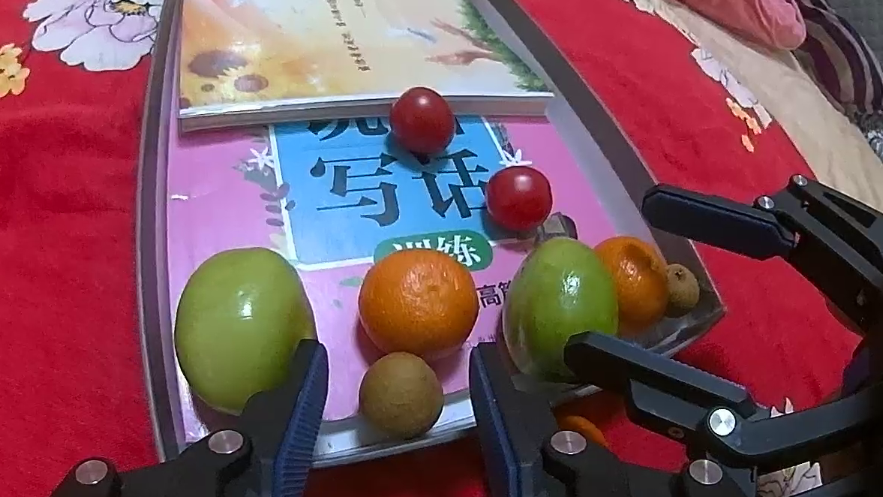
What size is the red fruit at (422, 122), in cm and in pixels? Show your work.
Physical span: about 3.0 cm
Opposite edges: (398, 98), (446, 146)
Span in pixels = sqrt((446 - 398)^2 + (146 - 98)^2) = 68 px
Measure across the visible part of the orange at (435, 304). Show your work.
Physical span: about 3.8 cm
Opposite edges: (359, 295), (478, 310)
Span in pixels = sqrt((478 - 359)^2 + (310 - 295)^2) = 120 px
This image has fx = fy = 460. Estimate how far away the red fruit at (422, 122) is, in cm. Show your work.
Distance from the camera = focal length * physical span / span in pixels = 460 * 3.0 / 68 = 20.3 cm
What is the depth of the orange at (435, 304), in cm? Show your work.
Distance from the camera = focal length * physical span / span in pixels = 460 * 3.8 / 120 = 14.6 cm
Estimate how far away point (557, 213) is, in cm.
21.9
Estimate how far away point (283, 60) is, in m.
0.217
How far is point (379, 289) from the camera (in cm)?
14.3
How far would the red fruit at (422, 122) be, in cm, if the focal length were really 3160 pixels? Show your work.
Distance from the camera = focal length * physical span / span in pixels = 3160 * 3.0 / 68 = 139.4 cm
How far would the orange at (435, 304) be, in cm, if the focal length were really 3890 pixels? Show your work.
Distance from the camera = focal length * physical span / span in pixels = 3890 * 3.8 / 120 = 123.2 cm
